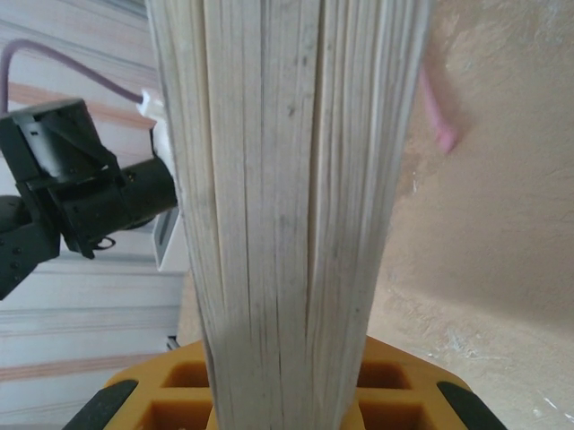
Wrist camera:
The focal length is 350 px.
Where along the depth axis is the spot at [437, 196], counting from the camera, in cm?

28cm

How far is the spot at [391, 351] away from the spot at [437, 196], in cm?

23cm

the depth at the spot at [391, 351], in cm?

7cm

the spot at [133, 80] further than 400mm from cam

yes

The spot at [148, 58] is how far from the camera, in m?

0.74m

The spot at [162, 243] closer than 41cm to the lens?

no

